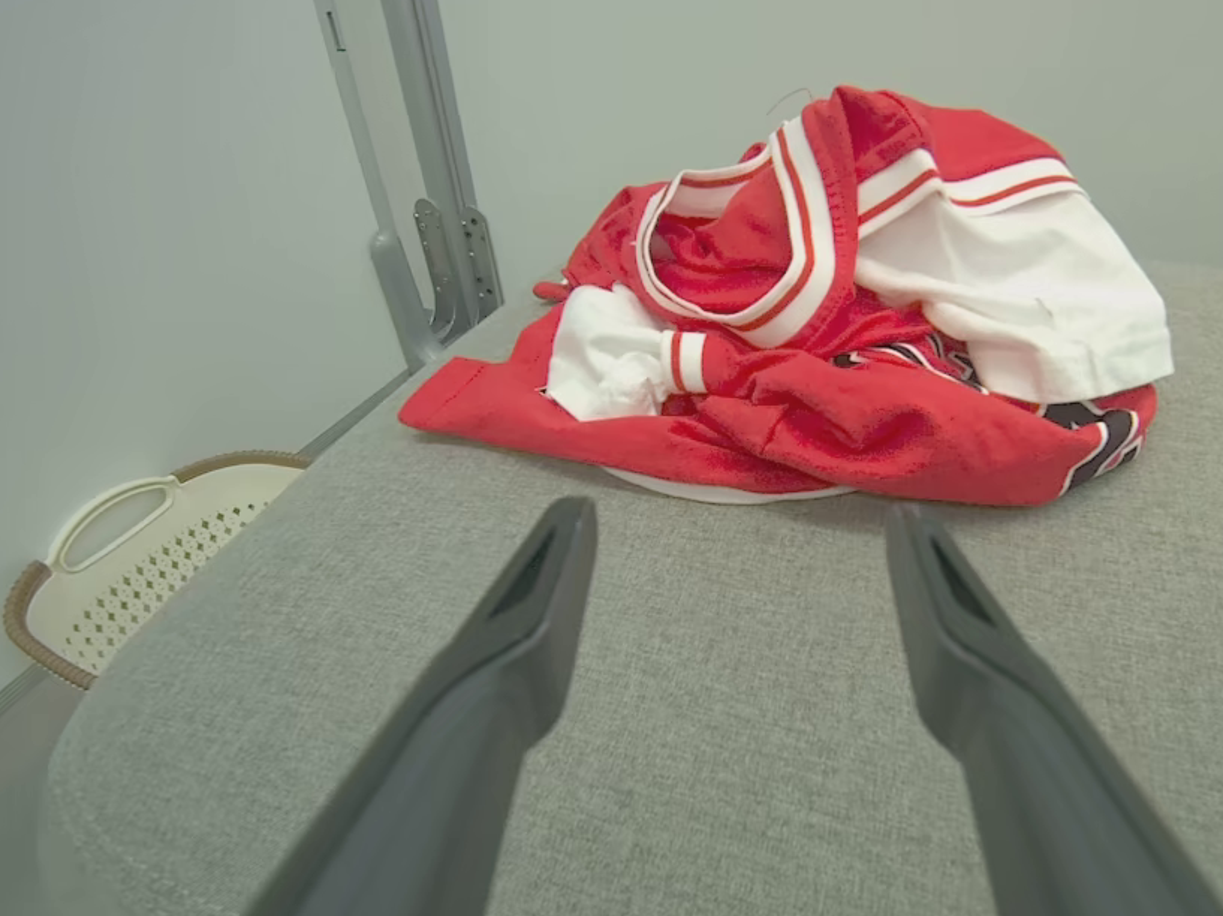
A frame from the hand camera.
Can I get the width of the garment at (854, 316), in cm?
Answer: 14.4
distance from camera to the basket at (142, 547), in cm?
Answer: 58.0
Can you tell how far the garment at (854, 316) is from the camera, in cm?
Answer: 26.4
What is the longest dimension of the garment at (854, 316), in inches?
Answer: 11.7
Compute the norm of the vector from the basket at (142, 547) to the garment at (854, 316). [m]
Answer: 0.617
